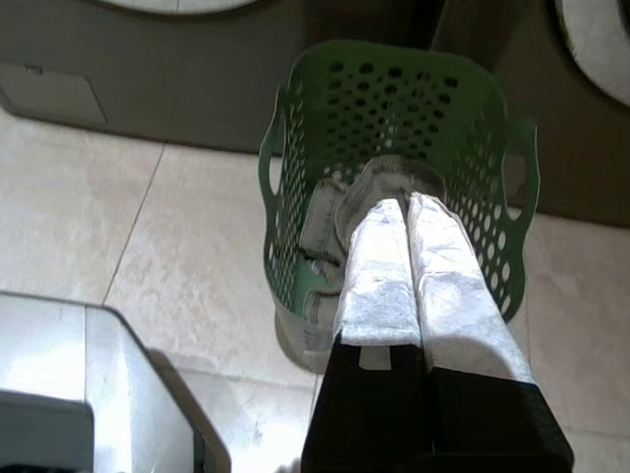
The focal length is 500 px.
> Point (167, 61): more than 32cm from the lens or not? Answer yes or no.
yes
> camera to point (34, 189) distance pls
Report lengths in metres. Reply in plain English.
In camera coordinates, point (34, 189) has a depth of 0.890m.
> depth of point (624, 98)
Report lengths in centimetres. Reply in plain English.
The estimated depth of point (624, 98) from the camera is 62.0cm.
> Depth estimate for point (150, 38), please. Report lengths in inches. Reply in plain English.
The z-distance from the camera to point (150, 38) is 28.7in.
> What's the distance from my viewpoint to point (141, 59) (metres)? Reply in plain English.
The range from the camera to point (141, 59) is 0.763m.
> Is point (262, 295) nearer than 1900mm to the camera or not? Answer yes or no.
yes
